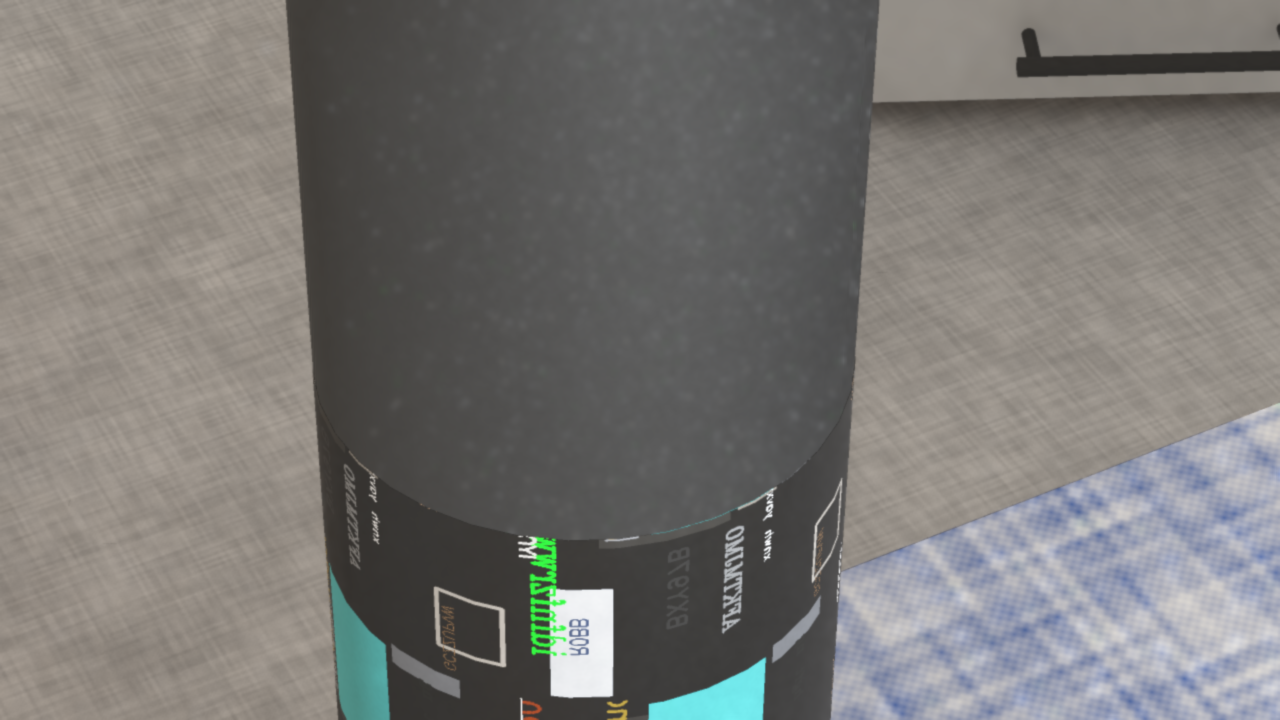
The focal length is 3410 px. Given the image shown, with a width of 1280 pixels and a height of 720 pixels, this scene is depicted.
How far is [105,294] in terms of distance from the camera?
1.794m

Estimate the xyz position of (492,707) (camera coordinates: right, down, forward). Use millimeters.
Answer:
(-24, 56, 550)

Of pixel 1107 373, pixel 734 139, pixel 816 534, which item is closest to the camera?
pixel 734 139

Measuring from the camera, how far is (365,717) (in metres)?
0.577

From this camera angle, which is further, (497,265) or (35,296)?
(35,296)

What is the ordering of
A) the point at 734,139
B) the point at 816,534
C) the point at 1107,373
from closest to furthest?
the point at 734,139 < the point at 816,534 < the point at 1107,373

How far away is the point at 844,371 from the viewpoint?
53.7 cm

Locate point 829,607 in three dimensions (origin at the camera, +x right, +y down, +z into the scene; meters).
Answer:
(0.032, 0.042, 0.572)

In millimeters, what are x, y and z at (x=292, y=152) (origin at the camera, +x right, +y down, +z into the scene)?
(-192, -115, 1884)

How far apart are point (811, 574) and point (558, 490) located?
0.059m

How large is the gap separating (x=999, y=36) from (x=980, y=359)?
0.680ft

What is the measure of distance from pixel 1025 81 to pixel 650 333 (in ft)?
4.655

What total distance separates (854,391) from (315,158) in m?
1.251

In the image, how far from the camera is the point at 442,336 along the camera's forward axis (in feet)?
1.640

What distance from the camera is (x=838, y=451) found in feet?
1.794

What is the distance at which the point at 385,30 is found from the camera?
47.5 centimetres

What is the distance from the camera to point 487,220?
1.579 ft

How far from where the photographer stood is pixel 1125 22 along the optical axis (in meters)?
1.866

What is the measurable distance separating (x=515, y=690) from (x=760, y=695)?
0.043 metres

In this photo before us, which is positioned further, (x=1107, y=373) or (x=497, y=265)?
(x=1107, y=373)

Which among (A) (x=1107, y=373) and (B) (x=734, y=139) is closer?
(B) (x=734, y=139)

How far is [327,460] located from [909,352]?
4.039ft

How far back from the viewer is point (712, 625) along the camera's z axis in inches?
21.29
